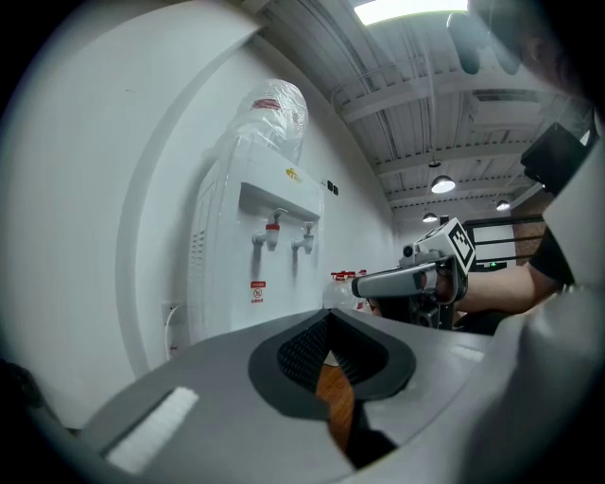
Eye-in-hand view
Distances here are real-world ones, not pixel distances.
Say how far point (327, 194) is from point (243, 220).
~4.0 feet
Point (371, 216): more than 10 feet from the lens or not? Reply YES or NO.
NO
Let me know the depth of point (228, 259).
~0.7 feet
Distance of point (352, 164) from the lens?
~6.5 feet
Distance from point (228, 259) to point (343, 292)?
~3.2 feet
